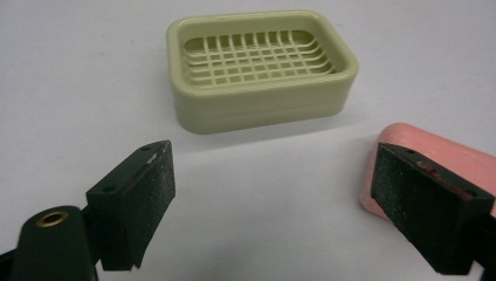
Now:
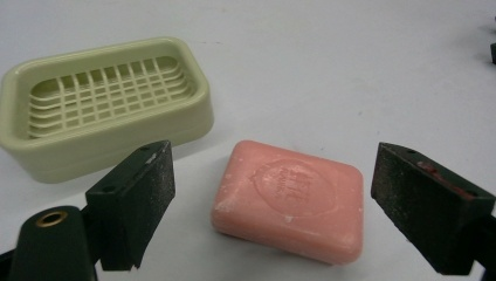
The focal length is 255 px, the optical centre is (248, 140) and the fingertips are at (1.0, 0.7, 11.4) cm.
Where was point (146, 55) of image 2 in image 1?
[284, 27]
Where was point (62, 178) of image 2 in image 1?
[208, 130]
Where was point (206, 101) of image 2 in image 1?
[351, 79]
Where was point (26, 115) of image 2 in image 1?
[185, 66]
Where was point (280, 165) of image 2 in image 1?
[446, 154]
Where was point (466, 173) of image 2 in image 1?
out of view
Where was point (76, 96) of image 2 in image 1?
[220, 57]
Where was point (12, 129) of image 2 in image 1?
[181, 74]
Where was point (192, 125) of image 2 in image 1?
[328, 102]
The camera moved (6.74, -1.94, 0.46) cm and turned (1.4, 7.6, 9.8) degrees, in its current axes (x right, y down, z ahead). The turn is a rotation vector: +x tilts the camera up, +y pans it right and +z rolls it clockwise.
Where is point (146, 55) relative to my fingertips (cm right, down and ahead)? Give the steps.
Match in image 1: (284, 27)
Lens distortion: small
With the camera's turn undone = (284, 27) rotated by (-1.4, -7.6, -9.8) degrees = (231, 33)
Disparity in x = 231 − 146 = 85 px
Pixels from centre = 231 − 248 = -17 px
Depth = (focal length × move right − pixels from centre × move ahead) ÷ disparity = (255 × 6.74 − (-17) × 0.46) ÷ 85 = (1718.7 − (-7.82)) ÷ 85 = 1726.52 ÷ 85 = 20.3 cm
Right of the camera = (x − centre x) × depth ÷ focal length = (146 − 248) × 20.3 ÷ 255 = -8.1 cm
Down from the camera = (y − centre y) × depth ÷ focal length = (55 − 140) × 20.3 ÷ 255 = -6.8 cm
Offset = (right, down, depth) − fingertips = (-8.1, -6.8, 20.3) − (1.0, 0.7, 11.4) = (-9.1, -7.5, 8.9) cm
Between the fingers? no
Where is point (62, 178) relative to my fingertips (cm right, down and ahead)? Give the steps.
Match in image 1: (208, 130)
Lens distortion: small
With the camera's turn undone = (208, 130) rotated by (-1.4, -7.6, -9.8) degrees = (172, 146)
Disparity in x = 172 − 62 = 110 px
Pixels from centre = 172 − 248 = -76 px
Depth = (focal length × move right − pixels from centre × move ahead) ÷ disparity = (255 × 6.74 − (-76) × 0.46) ÷ 110 = (1718.7 − (-34.96)) ÷ 110 = 1753.66 ÷ 110 = 15.9 cm
Right of the camera = (x − centre x) × depth ÷ focal length = (62 − 248) × 15.9 ÷ 255 = -11.6 cm
Down from the camera = (y − centre y) × depth ÷ focal length = (178 − 140) × 15.9 ÷ 255 = 2.4 cm
Offset = (right, down, depth) − fingertips = (-11.6, 2.4, 15.9) − (1.0, 0.7, 11.4) = (-12.6, 1.7, 4.5) cm
Between the fingers? no
